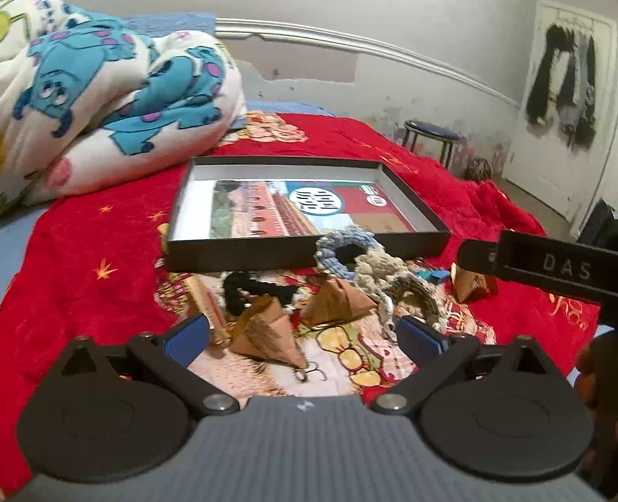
Which is further into the scene, the red blanket @ [91, 246] or the blue stool @ [431, 137]? The blue stool is farther.
Depth estimate for the spot at pixel [407, 48], please. (in inches) Estimated at 53.0 in.
Depth-wise, which is further back, the spot at pixel [460, 374] or the small blue clip @ [433, 275]? My answer is the small blue clip @ [433, 275].
Please report the distance between the lens and the rolled cartoon-print quilt @ [91, 91]. (in inches) 12.3 in.
I'd like the distance from the camera to the spot at pixel [328, 117]. (in inches) Roughly 35.2 in from the viewpoint.
Quick one: how much further out is the spot at pixel [371, 75] than the spot at pixel [94, 72] in inches? About 42.0 in.
